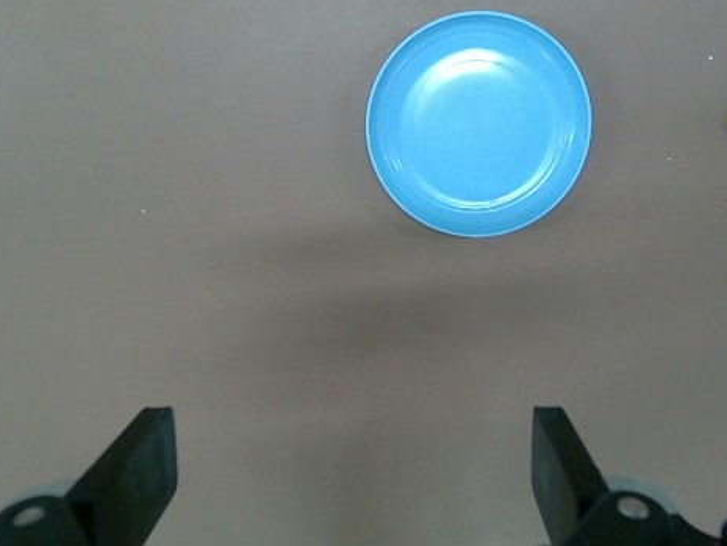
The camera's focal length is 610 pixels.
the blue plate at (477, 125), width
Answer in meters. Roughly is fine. 0.20m
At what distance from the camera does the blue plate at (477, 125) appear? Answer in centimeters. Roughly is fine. 55cm
